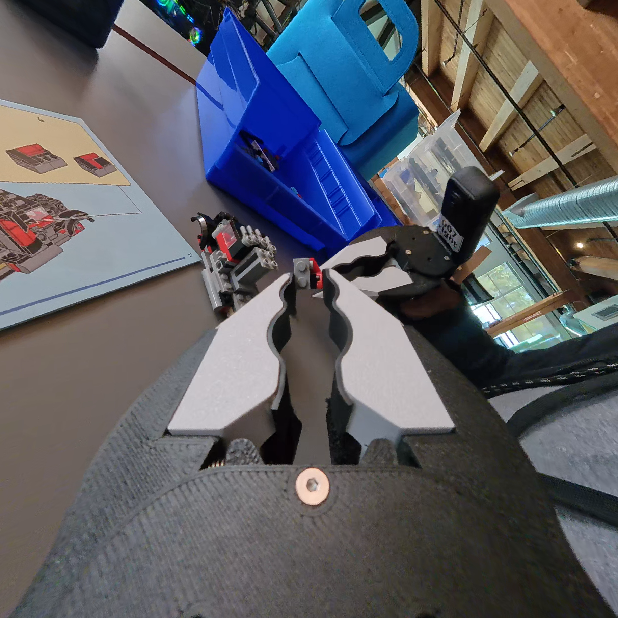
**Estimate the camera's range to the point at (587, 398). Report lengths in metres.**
0.238 m

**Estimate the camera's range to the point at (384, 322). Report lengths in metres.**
0.097 m

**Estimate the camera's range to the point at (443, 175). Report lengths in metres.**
1.586 m

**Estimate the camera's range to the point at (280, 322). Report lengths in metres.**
0.101 m

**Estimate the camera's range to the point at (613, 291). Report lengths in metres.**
4.931 m

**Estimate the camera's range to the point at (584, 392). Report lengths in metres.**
0.240 m

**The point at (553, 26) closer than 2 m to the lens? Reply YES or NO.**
NO

